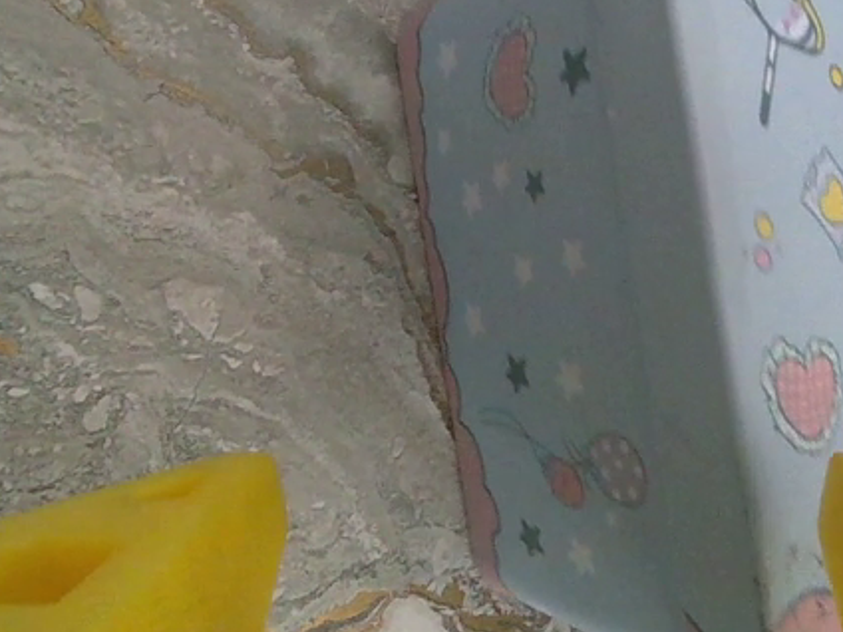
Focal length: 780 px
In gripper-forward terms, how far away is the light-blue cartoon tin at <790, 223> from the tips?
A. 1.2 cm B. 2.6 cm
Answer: B. 2.6 cm
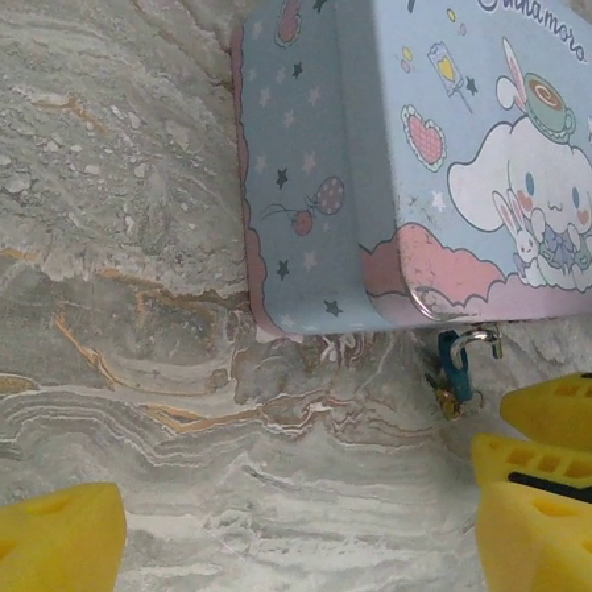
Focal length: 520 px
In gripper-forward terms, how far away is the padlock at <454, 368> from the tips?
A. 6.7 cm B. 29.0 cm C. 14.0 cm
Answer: C. 14.0 cm
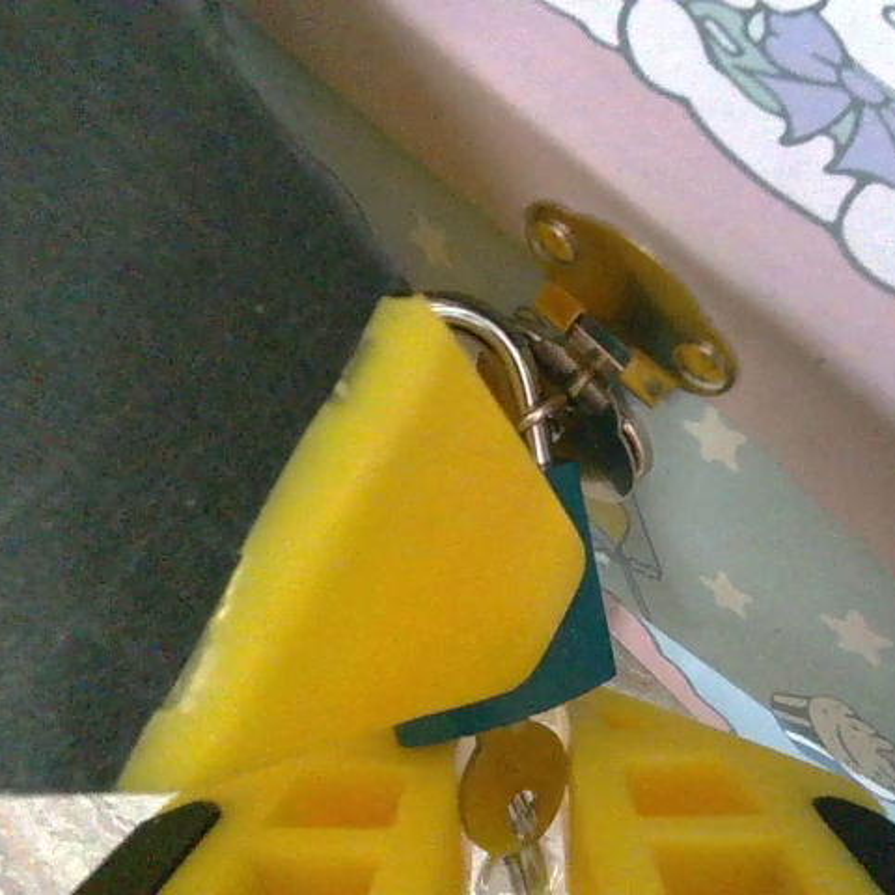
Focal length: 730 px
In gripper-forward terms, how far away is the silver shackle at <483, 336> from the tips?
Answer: 1.1 cm
